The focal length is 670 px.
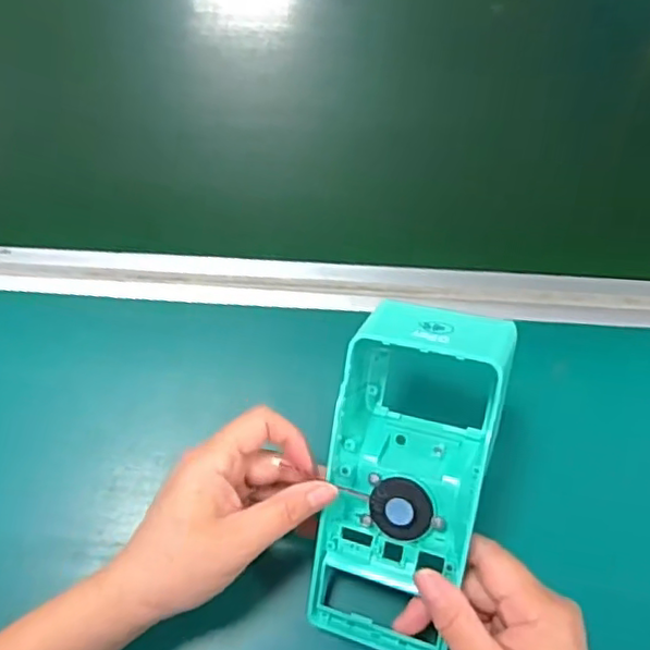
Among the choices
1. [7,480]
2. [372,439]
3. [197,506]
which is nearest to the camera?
[197,506]

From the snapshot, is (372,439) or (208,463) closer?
(208,463)

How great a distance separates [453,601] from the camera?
1.089ft

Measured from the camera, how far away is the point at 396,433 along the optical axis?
1.264ft

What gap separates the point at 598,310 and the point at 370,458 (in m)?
0.221

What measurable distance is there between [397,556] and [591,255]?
1.053m

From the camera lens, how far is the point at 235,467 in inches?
13.73

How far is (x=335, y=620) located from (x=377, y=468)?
9.1 centimetres

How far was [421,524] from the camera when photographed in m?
0.357

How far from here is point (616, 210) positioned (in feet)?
4.006

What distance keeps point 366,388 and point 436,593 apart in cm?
11.7

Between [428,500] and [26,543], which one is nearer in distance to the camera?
[428,500]

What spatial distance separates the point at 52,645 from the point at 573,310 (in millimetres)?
393

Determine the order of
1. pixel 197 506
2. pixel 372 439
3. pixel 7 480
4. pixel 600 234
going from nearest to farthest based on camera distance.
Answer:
pixel 197 506 → pixel 372 439 → pixel 7 480 → pixel 600 234

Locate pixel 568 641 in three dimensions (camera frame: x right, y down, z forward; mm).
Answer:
(115, 150, 314)

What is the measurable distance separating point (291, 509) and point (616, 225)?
3.507 feet

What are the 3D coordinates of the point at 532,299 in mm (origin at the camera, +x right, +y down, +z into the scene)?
(149, -17, 491)

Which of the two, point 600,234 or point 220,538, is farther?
point 600,234

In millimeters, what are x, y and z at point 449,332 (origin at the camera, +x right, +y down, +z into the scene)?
(64, 4, 349)

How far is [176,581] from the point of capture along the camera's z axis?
1.074 ft

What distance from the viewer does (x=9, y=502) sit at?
0.763m

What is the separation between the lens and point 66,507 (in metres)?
0.792

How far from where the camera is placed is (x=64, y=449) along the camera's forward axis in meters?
0.800
